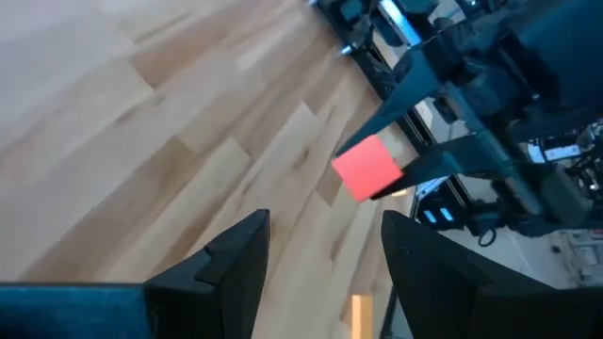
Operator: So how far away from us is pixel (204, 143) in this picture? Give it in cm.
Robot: 33.2 cm
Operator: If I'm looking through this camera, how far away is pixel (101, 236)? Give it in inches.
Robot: 9.7 in
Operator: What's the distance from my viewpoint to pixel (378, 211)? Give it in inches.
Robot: 20.9 in
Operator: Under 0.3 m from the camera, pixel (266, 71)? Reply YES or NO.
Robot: NO
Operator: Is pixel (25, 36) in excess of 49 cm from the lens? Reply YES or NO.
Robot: NO
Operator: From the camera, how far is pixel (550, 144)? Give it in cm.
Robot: 18.4 cm
